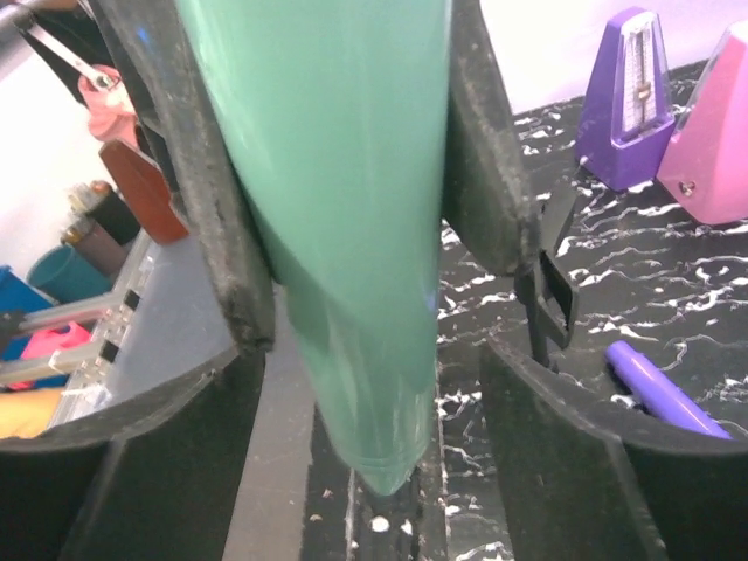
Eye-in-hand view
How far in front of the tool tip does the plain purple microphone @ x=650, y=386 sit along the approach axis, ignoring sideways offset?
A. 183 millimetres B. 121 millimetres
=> B
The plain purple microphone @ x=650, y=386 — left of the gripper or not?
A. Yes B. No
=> B
